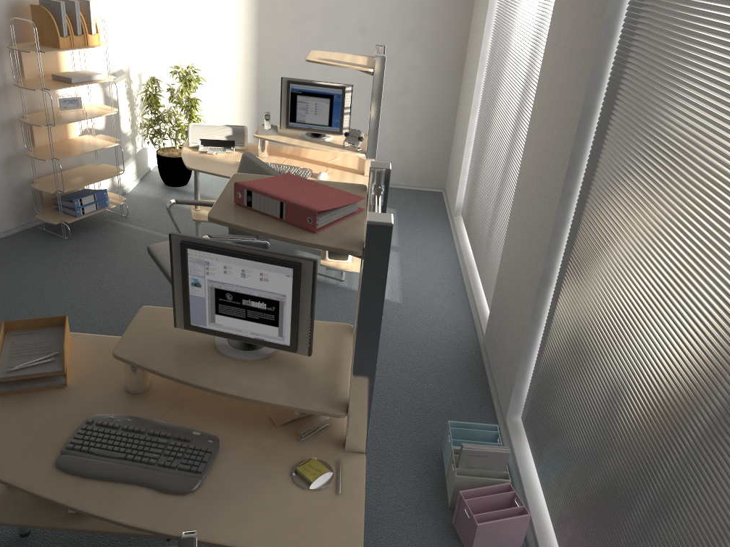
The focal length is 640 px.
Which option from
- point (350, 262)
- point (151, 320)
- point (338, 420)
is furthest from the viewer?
point (350, 262)

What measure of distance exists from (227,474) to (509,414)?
6.07 feet

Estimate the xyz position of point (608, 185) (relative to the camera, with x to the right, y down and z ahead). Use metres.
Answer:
(0.94, -0.34, 2.49)

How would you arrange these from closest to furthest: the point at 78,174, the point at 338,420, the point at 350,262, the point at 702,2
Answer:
1. the point at 702,2
2. the point at 338,420
3. the point at 350,262
4. the point at 78,174

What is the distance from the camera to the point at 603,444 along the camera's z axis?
2.31 m

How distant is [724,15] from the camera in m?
1.77

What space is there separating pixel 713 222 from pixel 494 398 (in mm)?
2085

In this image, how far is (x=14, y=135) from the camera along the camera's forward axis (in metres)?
4.73

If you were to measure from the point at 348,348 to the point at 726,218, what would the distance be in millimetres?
1305

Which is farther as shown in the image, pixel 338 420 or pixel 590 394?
pixel 590 394

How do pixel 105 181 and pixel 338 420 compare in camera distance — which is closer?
pixel 338 420

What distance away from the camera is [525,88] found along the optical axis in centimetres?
388

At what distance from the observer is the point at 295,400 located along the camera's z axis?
2105 millimetres

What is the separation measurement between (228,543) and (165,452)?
397 mm

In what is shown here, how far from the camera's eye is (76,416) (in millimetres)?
2172

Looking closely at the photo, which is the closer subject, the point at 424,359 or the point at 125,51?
the point at 424,359

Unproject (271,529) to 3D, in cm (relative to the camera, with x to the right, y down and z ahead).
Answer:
(-27, 73, 183)

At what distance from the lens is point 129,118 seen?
5.78m

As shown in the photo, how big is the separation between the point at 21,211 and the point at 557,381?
165 inches

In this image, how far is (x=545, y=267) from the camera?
3.00 m

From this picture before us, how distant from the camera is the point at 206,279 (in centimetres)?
220

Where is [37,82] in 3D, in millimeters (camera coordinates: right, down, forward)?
(-2321, -1351, 4552)

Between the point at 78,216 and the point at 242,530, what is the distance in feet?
12.6
